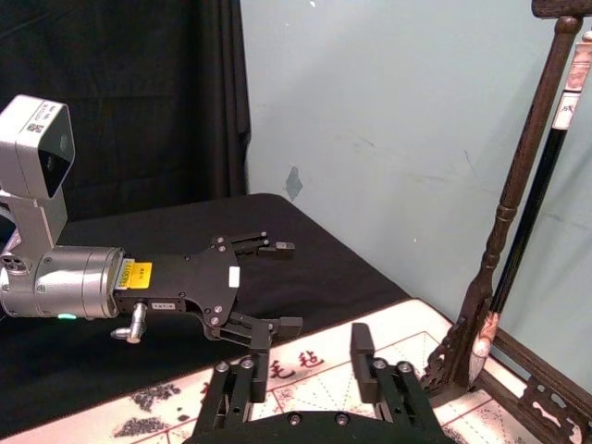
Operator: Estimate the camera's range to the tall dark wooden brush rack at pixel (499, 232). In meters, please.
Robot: 0.269
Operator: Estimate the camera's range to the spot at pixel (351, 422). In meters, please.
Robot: 0.101
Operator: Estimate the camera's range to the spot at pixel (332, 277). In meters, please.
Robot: 0.535
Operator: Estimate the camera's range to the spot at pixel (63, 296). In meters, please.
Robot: 0.268
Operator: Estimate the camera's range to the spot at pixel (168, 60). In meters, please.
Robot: 0.818
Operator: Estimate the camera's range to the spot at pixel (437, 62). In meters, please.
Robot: 0.407
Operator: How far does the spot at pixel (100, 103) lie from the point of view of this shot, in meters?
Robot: 0.778
